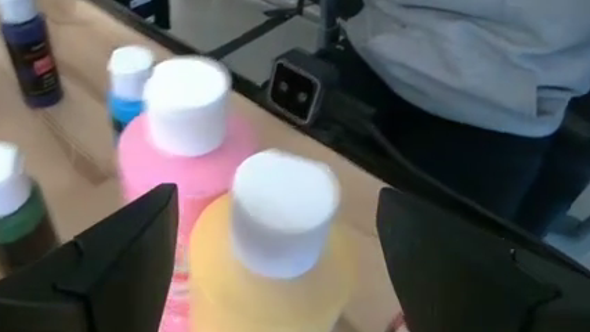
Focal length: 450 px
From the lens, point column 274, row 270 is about 11.9 centimetres away.
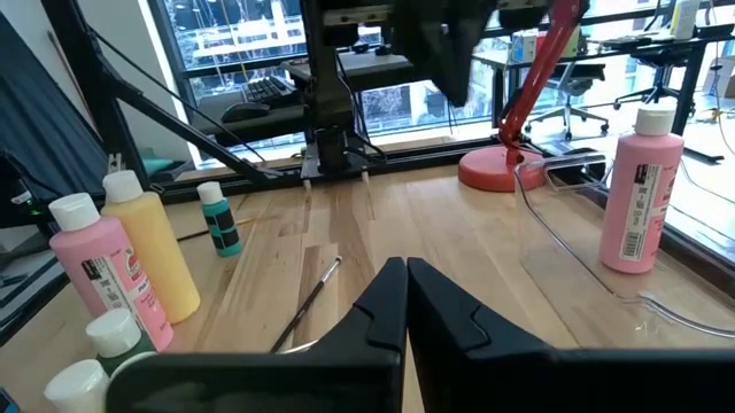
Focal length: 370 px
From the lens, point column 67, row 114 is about 274.3 centimetres away.
